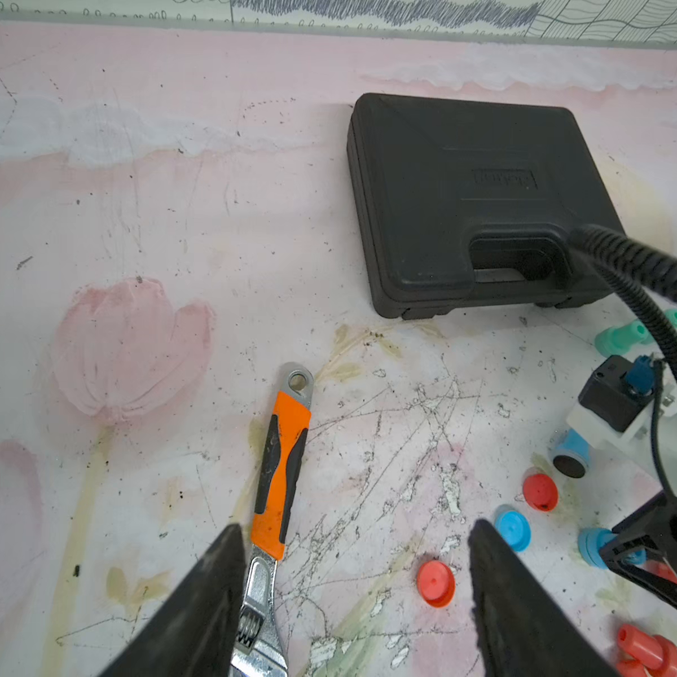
range to the closed black case at 462,193 from gripper tips - 11.1 inches
claw tip to the orange-handled wrench at 282,469 distance - 7.1 inches
